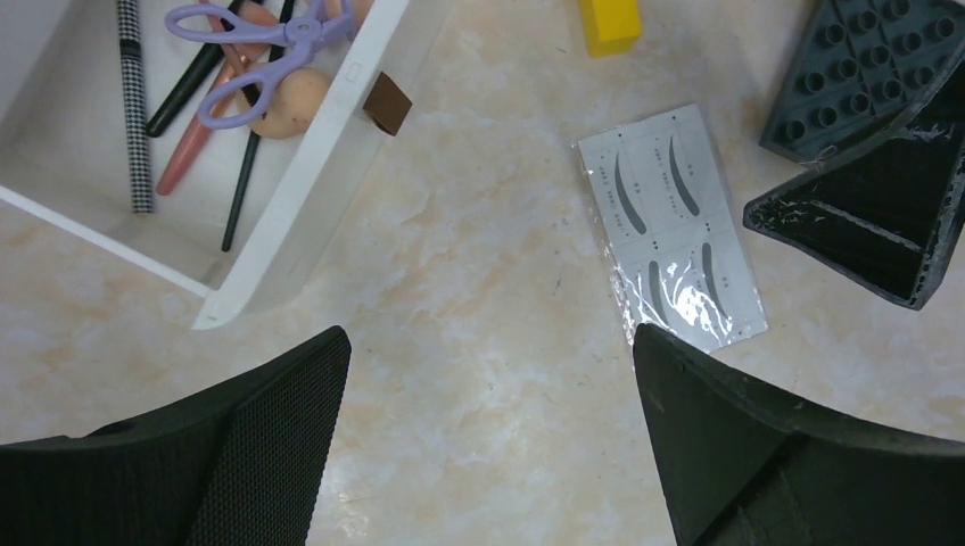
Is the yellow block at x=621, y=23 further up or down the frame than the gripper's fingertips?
up
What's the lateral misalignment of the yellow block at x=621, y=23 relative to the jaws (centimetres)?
7.4 cm to the right
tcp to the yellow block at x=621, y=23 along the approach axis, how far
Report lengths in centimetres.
20.6 cm
